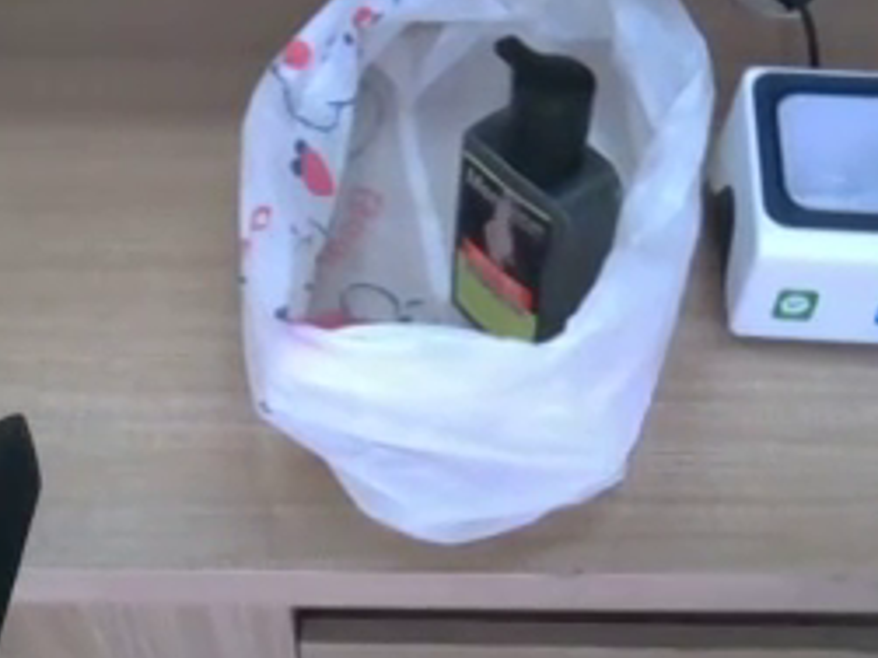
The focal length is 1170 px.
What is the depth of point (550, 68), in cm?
42.6
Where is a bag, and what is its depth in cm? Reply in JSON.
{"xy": [466, 425], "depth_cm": 42.6}
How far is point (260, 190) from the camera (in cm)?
47.3
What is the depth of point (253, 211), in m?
0.47
